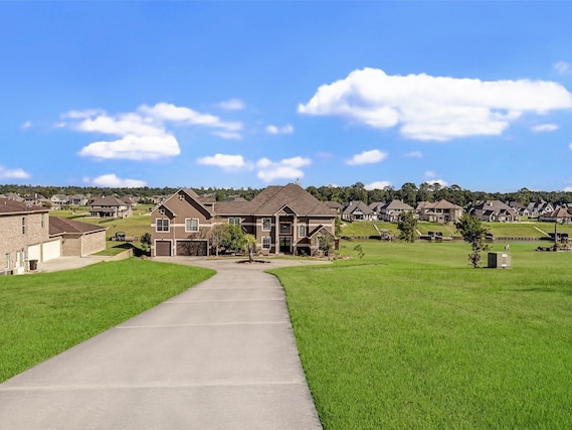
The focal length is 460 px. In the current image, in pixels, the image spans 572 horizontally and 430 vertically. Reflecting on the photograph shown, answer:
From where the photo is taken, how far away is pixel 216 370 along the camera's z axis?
10675 mm

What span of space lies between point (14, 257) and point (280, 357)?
125ft

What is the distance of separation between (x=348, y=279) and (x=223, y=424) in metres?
20.5

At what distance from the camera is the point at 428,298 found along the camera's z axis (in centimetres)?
2035

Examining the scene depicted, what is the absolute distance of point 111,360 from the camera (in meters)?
11.5

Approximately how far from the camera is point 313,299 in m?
20.1

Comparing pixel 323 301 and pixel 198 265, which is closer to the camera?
pixel 323 301

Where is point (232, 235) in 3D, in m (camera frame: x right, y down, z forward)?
(-6.43, 2.44, 55.15)

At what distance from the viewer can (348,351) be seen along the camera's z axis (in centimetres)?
1176

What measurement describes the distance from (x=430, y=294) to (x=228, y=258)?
34841 millimetres

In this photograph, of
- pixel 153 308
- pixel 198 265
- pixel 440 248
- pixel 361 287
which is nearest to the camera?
pixel 153 308

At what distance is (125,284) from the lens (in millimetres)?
25623

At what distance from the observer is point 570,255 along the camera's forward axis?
208ft

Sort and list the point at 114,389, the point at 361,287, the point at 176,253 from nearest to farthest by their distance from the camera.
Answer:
the point at 114,389 → the point at 361,287 → the point at 176,253

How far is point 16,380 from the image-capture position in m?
10.1

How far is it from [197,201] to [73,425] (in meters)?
51.2

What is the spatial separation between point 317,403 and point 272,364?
101 inches

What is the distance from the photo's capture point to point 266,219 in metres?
59.7

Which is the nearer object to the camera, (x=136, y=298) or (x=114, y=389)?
(x=114, y=389)

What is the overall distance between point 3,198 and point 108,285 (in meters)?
27.5

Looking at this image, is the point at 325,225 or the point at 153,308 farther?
the point at 325,225

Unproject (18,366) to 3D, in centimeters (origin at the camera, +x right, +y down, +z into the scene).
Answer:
(-648, 366, 1098)

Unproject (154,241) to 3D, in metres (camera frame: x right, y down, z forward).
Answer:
(-16.84, 3.35, 58.28)
